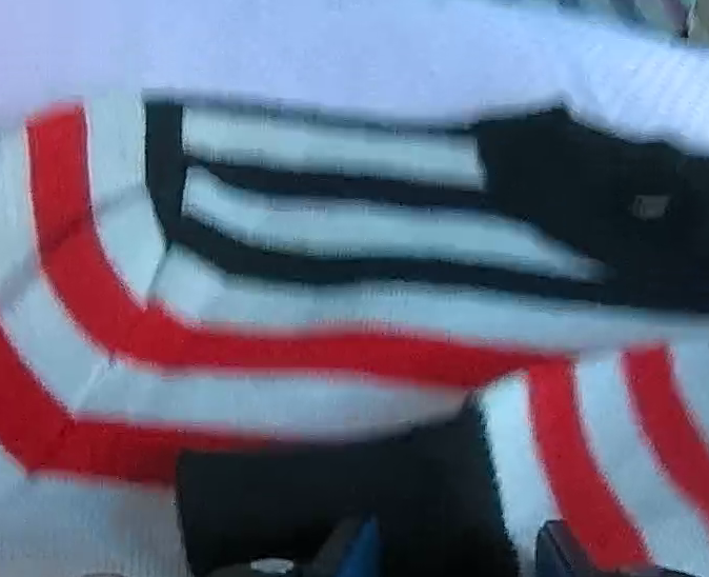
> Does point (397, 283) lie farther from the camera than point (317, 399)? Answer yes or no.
Yes.
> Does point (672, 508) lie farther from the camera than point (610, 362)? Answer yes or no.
No.
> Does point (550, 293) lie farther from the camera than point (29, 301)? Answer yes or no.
Yes.
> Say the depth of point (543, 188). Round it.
11 in.
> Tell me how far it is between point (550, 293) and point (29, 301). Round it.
6 in.
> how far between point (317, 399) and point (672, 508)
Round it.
4 in.
